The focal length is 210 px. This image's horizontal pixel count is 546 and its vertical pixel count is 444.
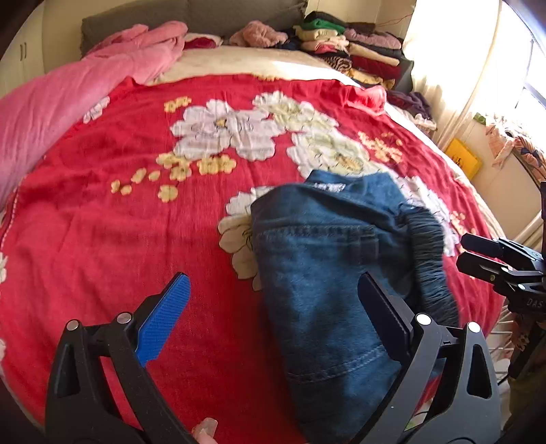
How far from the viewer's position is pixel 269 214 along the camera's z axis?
151 millimetres

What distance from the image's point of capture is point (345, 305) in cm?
11.3

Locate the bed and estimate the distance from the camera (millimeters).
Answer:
(102, 246), 148 millimeters

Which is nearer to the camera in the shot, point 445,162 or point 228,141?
point 228,141

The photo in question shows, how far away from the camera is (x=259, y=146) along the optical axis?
258 mm

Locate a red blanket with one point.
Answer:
[85,273]

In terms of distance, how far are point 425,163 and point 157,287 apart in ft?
1.496

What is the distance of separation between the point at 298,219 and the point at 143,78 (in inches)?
26.53

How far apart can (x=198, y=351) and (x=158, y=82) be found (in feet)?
2.352

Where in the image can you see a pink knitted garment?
(259, 34)

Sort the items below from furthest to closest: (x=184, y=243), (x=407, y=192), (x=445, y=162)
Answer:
(x=445, y=162) > (x=407, y=192) > (x=184, y=243)

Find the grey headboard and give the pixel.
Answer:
(136, 17)

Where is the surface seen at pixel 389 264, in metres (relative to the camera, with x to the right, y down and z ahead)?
(0.084, 0.033, 0.132)

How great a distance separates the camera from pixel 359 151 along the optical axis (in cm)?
31.5

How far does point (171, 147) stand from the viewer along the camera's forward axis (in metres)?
0.240

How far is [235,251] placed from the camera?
6.54 inches

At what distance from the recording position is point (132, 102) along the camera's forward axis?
34.3 cm

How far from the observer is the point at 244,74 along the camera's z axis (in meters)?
0.427

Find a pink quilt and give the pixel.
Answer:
(68, 92)

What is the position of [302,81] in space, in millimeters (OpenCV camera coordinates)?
(68, -312, 404)

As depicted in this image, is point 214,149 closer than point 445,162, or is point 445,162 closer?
point 214,149

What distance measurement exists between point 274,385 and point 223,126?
303 mm
